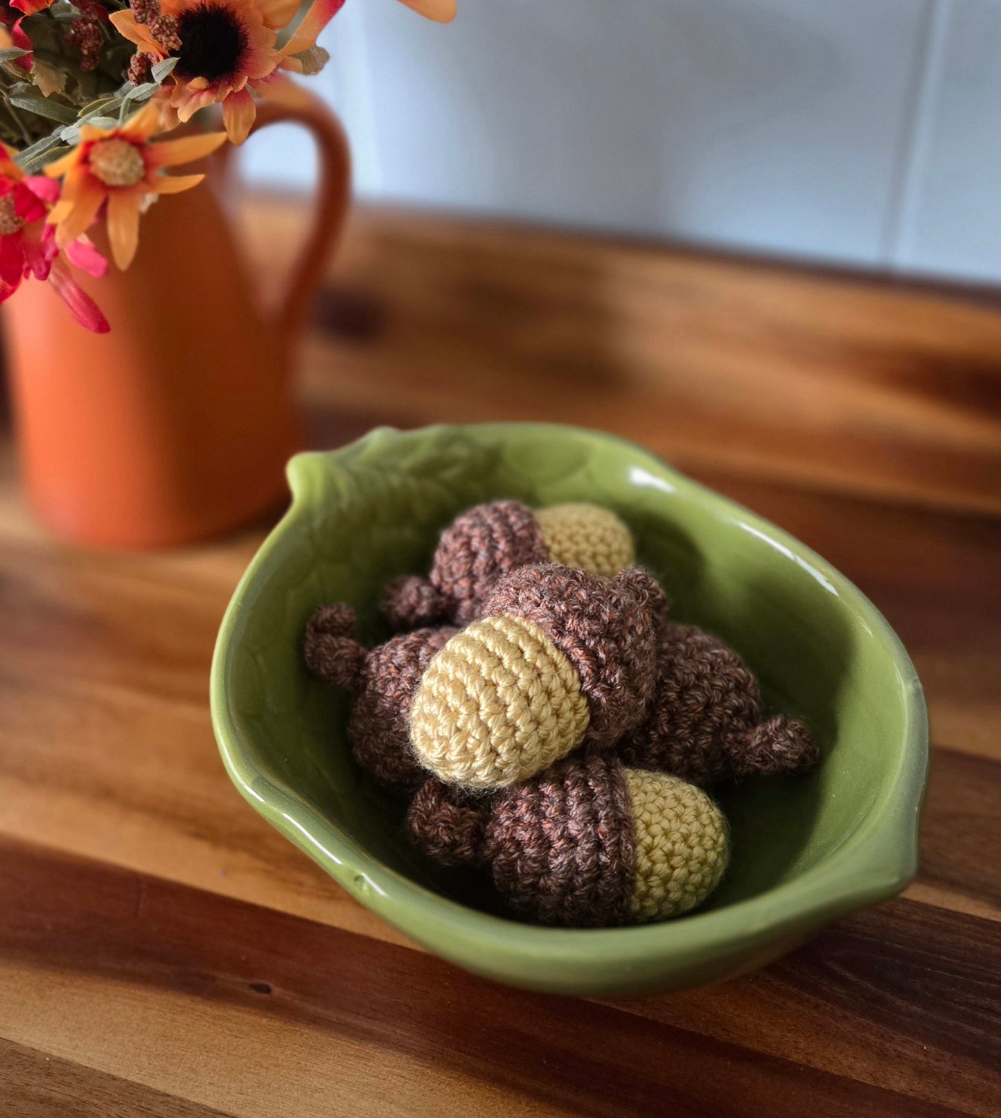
Planning a pinch grasp on the pitcher handle at pixel (325, 200): how wide is it? A rough figure will do. around 41 mm
Need depth of the crochet acorn at pixel (582, 842) from the camera. A rough figure will do. around 407 mm
camera to the pitcher handle at pixel (325, 200) distance pls
A rough figure will do. around 577 mm
How long would a straight line from the pitcher handle at pixel (325, 200) to the crochet acorn at pixel (582, 842) be? A rough figure will do. around 270 mm
Am I right that the crochet acorn at pixel (582, 842) is wider than 30 mm? Reply YES or NO. YES
